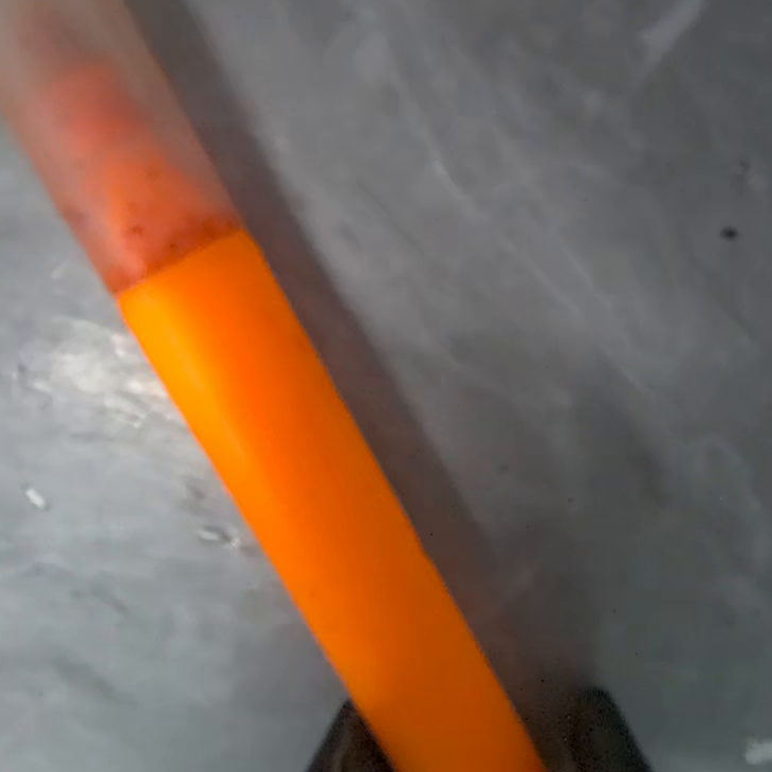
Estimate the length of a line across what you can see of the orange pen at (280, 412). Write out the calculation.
Actual size ≈ 1.5 cm
Opposite edges: (209, 456), (332, 382)
Size in the image = √((332 - 209)² + (456 - 382)²) = 144 px
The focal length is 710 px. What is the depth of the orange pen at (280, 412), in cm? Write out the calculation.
Distance from the camera = focal length · actual size / size in the image = 710 · 1.5 / 144 = 7.4 cm
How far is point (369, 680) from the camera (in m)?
0.078
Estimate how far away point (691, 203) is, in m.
0.079
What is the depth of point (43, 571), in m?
0.090
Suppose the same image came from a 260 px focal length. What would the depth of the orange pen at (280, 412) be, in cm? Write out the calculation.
Distance from the camera = focal length · actual size / size in the image = 260 · 1.5 / 144 = 2.7 cm
